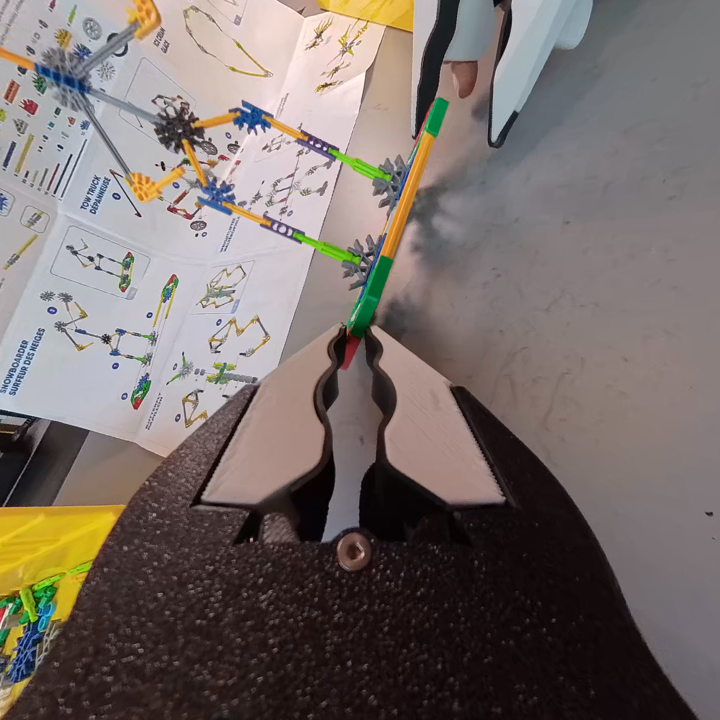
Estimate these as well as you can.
The spot at (232, 6) — depth? Answer: From the viewpoint of this photo, the spot at (232, 6) is 36.9 cm away.
I'm trying to tell which is farther from the camera, the spot at (321, 545) or the spot at (47, 503). Answer: Looking at the spot at (321, 545) and the spot at (47, 503), the one further back is the spot at (47, 503).
Depth estimate for the spot at (233, 411), please. Answer: The spot at (233, 411) has a depth from the camera of 8.6 cm.
Which one's nearer, the spot at (681, 51) or the spot at (51, 569)? Answer: Of the two, the spot at (681, 51) and the spot at (51, 569), the one nearest the camera is the spot at (681, 51).
So how far is the spot at (233, 411) from the spot at (51, 569)? Answer: The spot at (233, 411) and the spot at (51, 569) sit about 28.6 cm from each other.
Camera distance of the spot at (138, 45)? Answer: The camera sees the spot at (138, 45) at a depth of 29.9 cm.
